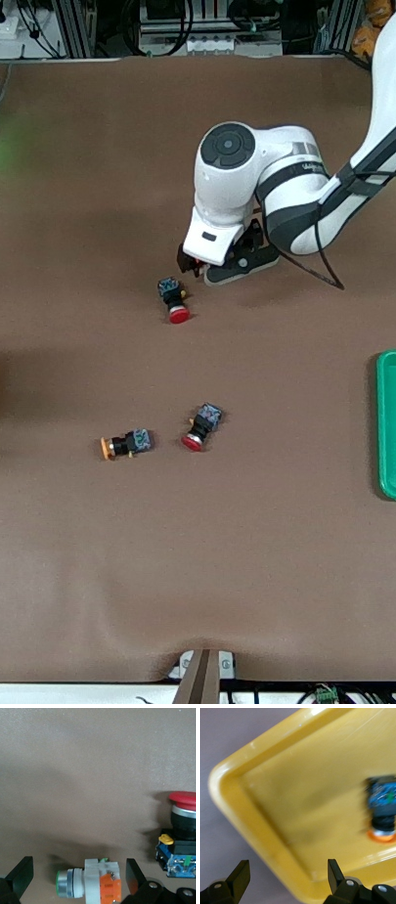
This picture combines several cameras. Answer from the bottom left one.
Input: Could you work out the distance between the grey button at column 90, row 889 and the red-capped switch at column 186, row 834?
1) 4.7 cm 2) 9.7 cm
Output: 2
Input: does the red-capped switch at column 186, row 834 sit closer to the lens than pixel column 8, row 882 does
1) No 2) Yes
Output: 1
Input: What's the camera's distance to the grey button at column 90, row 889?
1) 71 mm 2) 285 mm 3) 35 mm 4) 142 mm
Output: 4
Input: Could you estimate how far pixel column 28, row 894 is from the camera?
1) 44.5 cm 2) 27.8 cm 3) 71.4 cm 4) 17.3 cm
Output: 4
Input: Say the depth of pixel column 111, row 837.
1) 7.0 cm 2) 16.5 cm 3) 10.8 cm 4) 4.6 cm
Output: 2
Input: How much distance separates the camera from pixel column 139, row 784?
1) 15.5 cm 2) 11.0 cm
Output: 1
